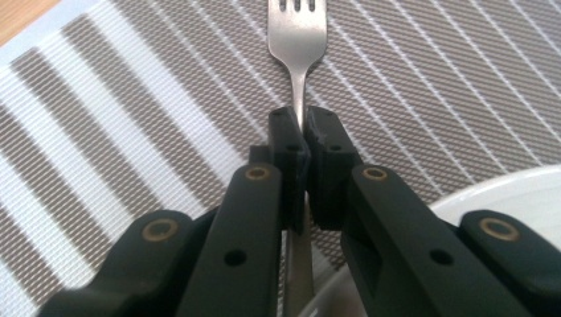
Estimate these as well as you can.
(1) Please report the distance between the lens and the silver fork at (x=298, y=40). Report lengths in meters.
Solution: 0.106
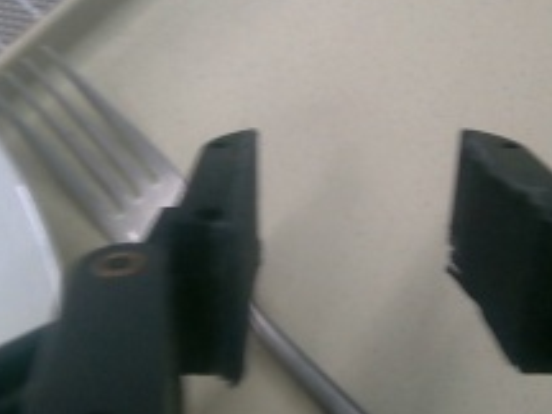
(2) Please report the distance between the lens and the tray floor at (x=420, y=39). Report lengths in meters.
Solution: 0.157
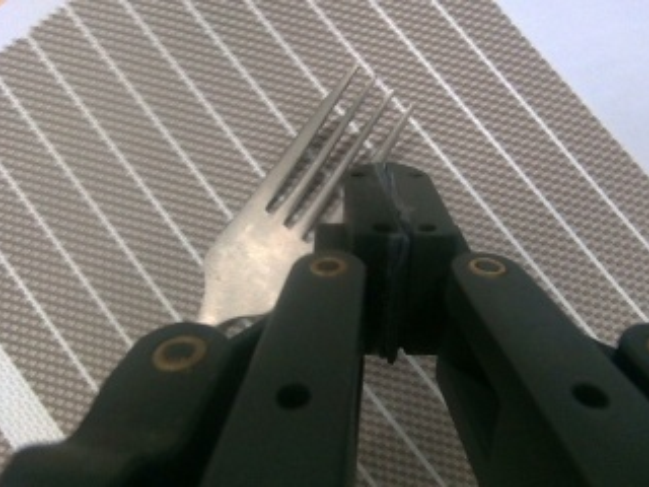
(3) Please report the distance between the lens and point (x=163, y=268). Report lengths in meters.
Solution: 0.112
